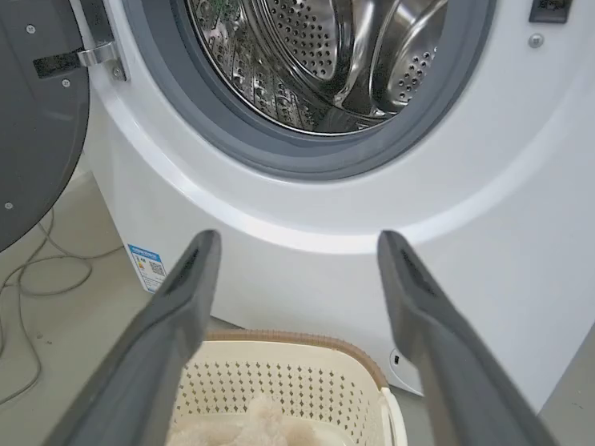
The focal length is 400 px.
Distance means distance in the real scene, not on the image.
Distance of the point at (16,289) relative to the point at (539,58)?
92.5 cm.
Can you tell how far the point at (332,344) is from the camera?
44.2 cm.
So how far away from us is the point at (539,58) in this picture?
26.1 cm.
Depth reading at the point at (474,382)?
6.9 cm.
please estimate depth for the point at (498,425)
6.3 cm.
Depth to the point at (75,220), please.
96.5 cm.
